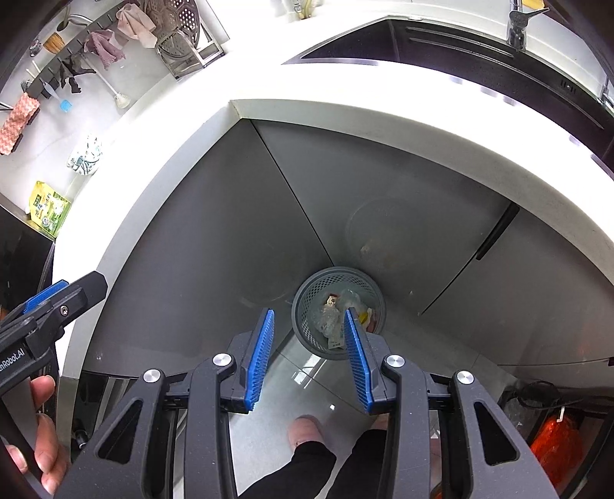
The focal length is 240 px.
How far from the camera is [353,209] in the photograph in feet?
1.23

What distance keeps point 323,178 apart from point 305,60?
0.19 metres

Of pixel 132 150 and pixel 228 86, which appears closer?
pixel 228 86

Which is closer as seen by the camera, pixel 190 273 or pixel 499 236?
pixel 499 236

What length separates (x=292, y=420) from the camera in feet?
2.53

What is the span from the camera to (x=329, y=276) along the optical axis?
2.385 ft

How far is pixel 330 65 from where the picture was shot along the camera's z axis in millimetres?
212

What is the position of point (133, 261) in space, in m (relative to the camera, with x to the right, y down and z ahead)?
(-0.232, 0.000, 0.252)

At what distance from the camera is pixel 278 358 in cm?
88.4

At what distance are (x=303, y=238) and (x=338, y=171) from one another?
12.24 inches

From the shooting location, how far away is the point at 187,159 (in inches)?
9.84

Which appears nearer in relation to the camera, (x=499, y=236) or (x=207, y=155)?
(x=499, y=236)

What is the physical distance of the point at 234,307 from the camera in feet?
1.67

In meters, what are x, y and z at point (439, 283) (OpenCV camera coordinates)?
(0.253, 0.042, 0.403)

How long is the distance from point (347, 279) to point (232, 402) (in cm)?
69.0

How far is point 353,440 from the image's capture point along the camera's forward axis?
0.68 meters

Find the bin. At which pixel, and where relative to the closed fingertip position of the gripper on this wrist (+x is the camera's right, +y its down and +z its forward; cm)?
[307,303], offset (-0.3, 9.7, 61.0)

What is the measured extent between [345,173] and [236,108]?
0.17 metres
